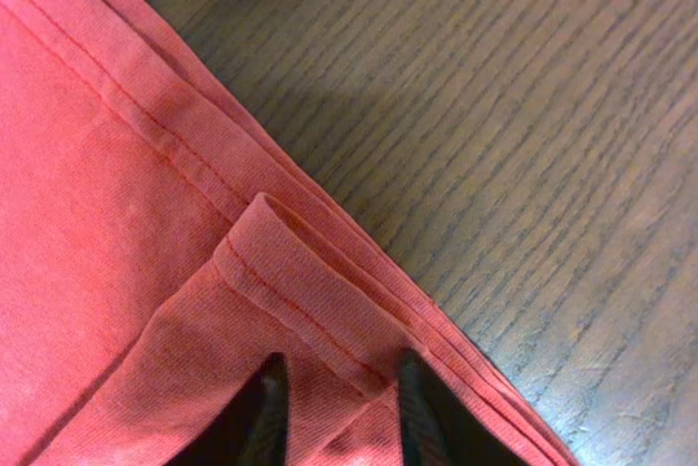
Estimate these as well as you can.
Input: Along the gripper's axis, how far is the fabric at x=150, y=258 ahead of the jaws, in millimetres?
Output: 24 mm.
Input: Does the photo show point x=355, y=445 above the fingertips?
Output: No.
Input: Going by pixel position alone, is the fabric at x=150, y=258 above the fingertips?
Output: Yes.
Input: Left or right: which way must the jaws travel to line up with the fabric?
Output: Left.
